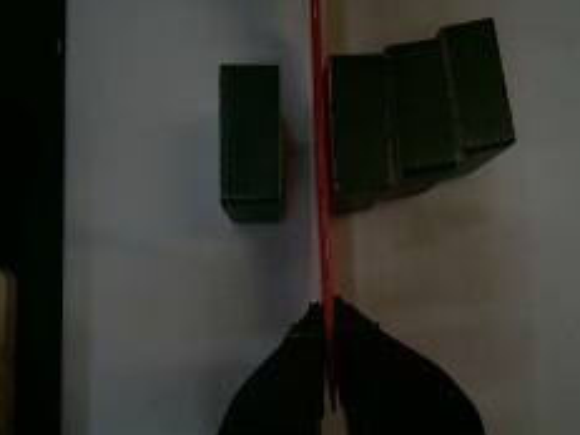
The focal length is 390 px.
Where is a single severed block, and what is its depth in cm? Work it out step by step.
Position in the image: (252, 139)
Edges: (222, 144), (279, 144)
Size in pixels = 279 - 222 = 57 px
Actual size ~ 1.8 cm
Distance from the camera = focal length * actual size / size in pixels = 390 * 1.8 / 57 = 12.3 cm
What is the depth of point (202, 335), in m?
0.15
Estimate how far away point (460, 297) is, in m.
0.16
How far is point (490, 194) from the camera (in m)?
0.16
